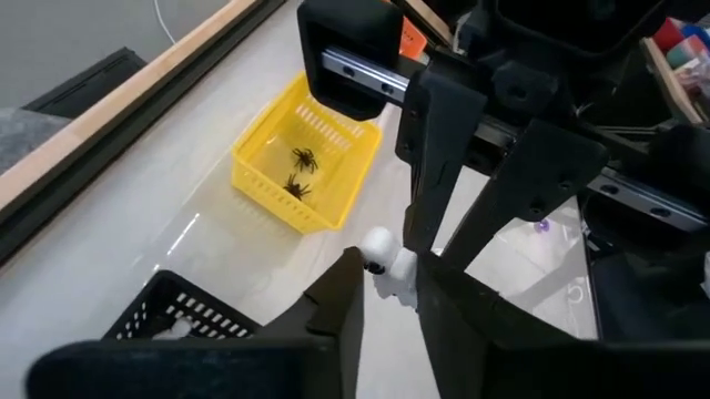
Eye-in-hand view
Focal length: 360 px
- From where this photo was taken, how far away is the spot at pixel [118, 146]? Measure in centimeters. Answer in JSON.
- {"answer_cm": 28.4}
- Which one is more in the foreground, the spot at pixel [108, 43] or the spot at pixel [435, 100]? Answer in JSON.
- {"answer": "spot at pixel [435, 100]"}
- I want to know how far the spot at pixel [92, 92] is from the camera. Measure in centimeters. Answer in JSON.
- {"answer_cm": 63.9}
